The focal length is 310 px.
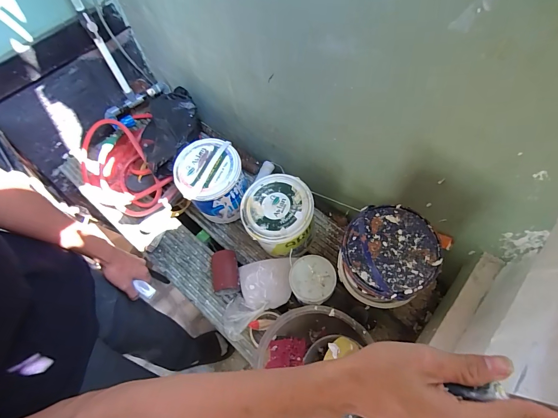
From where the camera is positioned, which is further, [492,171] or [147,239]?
[147,239]

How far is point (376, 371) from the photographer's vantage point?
0.242 metres

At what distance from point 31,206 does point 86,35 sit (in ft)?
2.192

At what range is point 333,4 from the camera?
43.0 centimetres

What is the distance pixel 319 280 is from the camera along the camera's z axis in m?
0.698

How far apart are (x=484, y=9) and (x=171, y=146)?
75.2 cm

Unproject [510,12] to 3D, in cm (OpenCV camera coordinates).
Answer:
(23.4, -19.9, 31.2)

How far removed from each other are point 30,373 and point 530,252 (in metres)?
0.767

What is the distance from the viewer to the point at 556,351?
11.05 inches

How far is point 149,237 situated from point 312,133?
0.580 metres

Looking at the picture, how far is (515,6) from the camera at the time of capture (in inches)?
12.07

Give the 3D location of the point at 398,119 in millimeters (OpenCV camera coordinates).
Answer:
(197, -148, 509)

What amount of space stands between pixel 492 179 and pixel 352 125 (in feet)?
0.822

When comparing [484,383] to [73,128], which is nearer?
[484,383]

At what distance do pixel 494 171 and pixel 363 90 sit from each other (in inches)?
9.33

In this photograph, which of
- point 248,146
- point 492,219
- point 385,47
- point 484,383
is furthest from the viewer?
point 248,146

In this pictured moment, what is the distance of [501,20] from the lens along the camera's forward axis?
1.059 feet

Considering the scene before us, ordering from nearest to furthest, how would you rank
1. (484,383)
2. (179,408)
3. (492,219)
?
(484,383) < (179,408) < (492,219)

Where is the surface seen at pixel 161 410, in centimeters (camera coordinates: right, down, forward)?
(-10.5, 18.0, 27.7)

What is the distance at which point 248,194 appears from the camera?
2.526 feet

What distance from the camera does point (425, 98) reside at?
45.0 cm

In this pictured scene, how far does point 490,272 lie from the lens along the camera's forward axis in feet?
1.896

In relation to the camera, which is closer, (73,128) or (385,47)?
(385,47)
